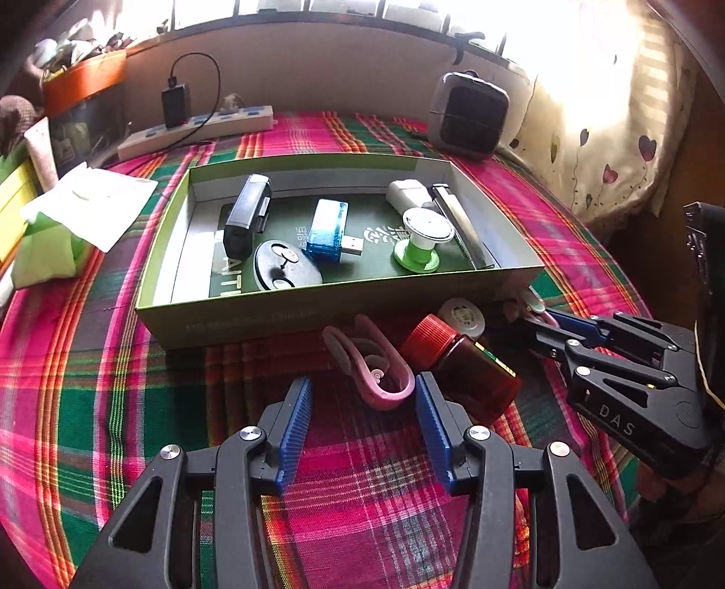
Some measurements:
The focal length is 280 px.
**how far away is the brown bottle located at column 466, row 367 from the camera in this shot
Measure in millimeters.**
I'd say 117 millimeters.

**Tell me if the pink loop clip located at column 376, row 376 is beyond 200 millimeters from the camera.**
no

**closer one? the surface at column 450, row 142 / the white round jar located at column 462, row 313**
That would be the white round jar located at column 462, row 313.

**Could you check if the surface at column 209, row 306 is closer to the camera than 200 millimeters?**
yes

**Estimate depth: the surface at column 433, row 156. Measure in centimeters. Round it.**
Close to 34 centimeters.

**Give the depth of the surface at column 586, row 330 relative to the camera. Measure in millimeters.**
136 millimeters or so.

